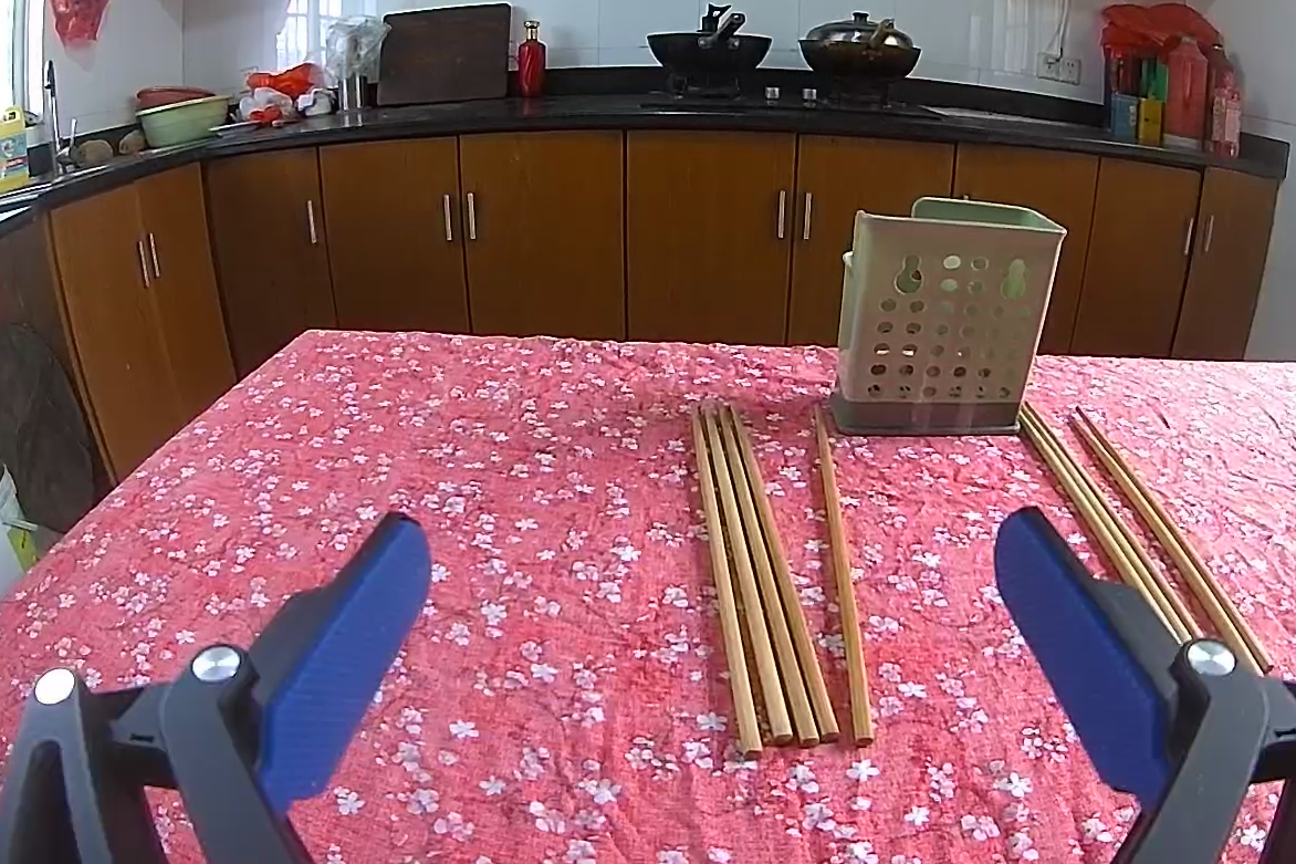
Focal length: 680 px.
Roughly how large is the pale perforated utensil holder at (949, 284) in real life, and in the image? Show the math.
Actual size ≈ 15.6 cm
Opposite edges: (937, 433), (958, 200)
Size in pixels = sqrt((958 - 937)^2 + (433 - 200)^2) = 234 px
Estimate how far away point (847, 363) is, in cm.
42.3
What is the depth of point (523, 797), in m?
0.183
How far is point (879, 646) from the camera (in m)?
0.259
